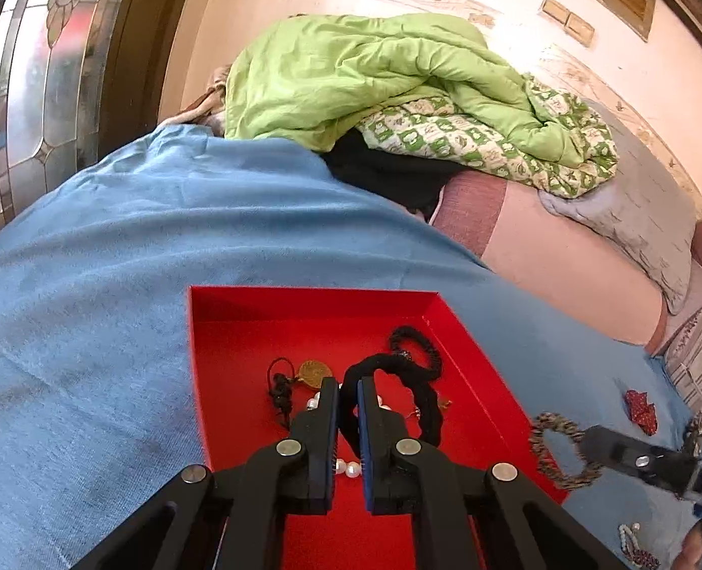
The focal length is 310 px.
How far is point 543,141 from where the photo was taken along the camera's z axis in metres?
0.46

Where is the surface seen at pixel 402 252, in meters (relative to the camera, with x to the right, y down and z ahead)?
(0.072, -0.047, 0.431)

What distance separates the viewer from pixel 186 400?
0.16 metres

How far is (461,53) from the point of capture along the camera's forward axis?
0.44 meters

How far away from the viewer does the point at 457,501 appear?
0.05 meters

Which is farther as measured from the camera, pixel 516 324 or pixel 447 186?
pixel 447 186

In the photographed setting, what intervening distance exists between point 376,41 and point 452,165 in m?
0.29

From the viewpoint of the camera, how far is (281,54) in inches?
18.05

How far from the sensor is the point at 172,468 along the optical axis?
0.408 ft

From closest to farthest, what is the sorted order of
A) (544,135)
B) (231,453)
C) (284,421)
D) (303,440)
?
(303,440)
(231,453)
(284,421)
(544,135)

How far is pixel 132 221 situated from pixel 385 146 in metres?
0.44

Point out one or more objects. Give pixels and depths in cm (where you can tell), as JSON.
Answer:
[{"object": "red tray", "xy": [311, 297], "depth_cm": 24.1}, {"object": "green quilt", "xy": [377, 81], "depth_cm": 47.0}, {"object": "leopard-print scrunchie", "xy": [558, 448], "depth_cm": 23.5}, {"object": "black scrunchie", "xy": [424, 408]}, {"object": "gold coin pendant", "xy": [315, 373]}, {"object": "blue cloth", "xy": [100, 272], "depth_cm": 18.8}]

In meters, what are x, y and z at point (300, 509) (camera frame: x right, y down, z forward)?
(-0.013, 0.056, 0.062)

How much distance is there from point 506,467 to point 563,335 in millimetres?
511

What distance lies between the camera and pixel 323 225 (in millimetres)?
382

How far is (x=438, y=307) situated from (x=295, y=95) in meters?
0.41

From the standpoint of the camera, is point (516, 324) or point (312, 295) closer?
point (312, 295)

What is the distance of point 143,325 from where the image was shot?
0.606ft
